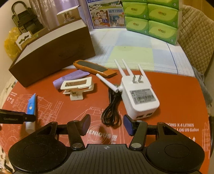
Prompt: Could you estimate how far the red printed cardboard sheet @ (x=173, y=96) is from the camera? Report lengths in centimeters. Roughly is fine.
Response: 20 centimeters

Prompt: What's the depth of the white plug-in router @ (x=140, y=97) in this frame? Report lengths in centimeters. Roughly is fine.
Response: 17 centimeters

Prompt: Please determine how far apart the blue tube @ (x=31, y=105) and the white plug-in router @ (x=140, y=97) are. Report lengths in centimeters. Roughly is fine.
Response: 30 centimeters

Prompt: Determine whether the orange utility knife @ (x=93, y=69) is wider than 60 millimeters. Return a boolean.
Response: False

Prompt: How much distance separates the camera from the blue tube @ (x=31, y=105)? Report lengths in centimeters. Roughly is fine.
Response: 24 centimeters

